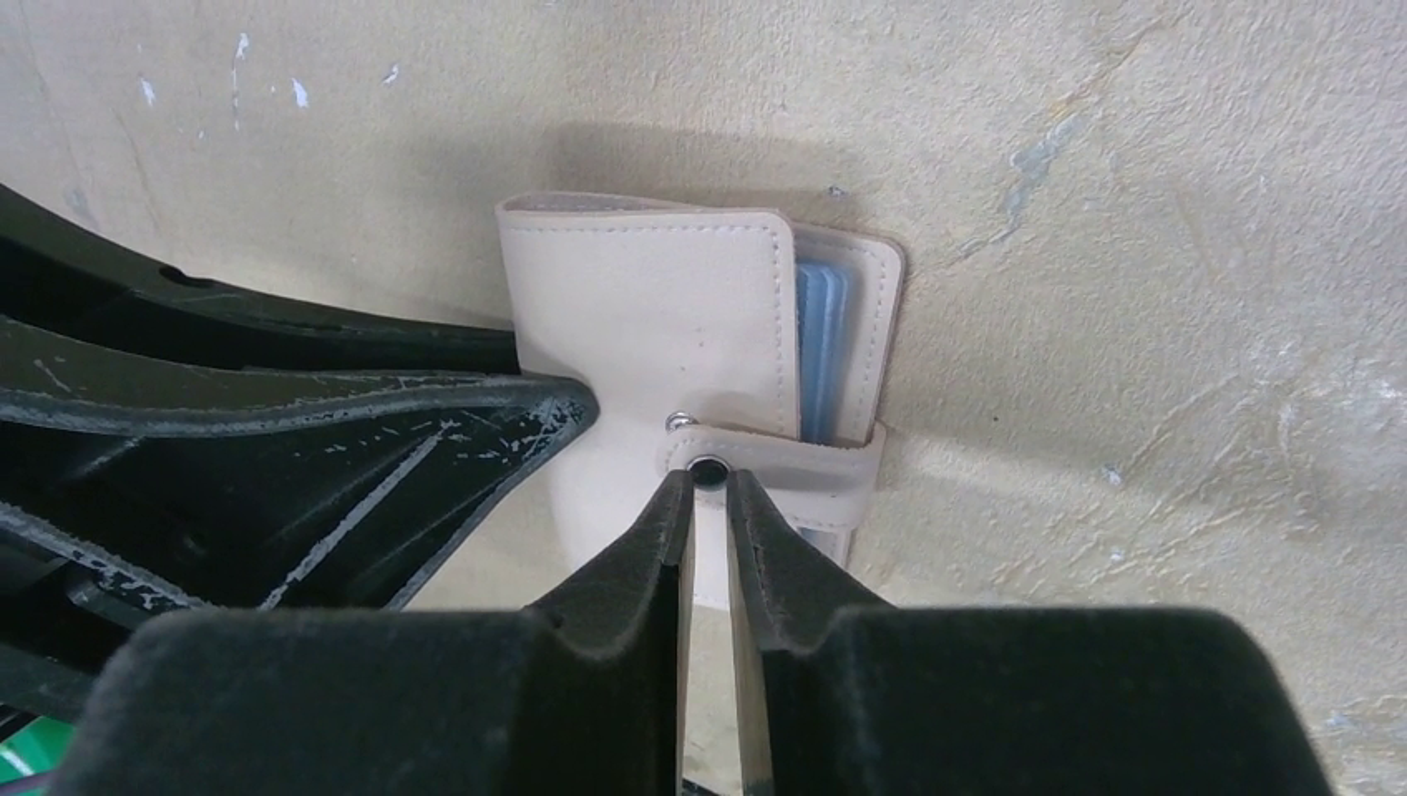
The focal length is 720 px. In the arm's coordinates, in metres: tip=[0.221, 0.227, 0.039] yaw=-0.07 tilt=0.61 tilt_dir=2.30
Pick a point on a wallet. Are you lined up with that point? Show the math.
Wallet: at (710, 310)
Going straight down, the gripper lands at: (770, 418)
Gap right in the image ≈ -0.004 m
Gap up in the image ≈ 0.033 m
Image right, in the arm's axes = (cos(yaw), sin(yaw)) = (cos(-0.07), sin(-0.07)) = (0.998, -0.070)
Image up, in the arm's axes = (-sin(yaw), cos(yaw)) = (0.070, 0.998)
Move = gap right × image right + gap up × image up = -0.004 × (0.998, -0.070) + 0.033 × (0.070, 0.998) = (-0.002, 0.033) m
Target = tip + move = (0.221, 0.227) + (-0.002, 0.033) = (0.219, 0.260) m
Distance to move = √((-0.002)² + 0.033²) = 0.033 m
Lined up (within 0.02 m)? 0.033 ≥ 0.02, so no
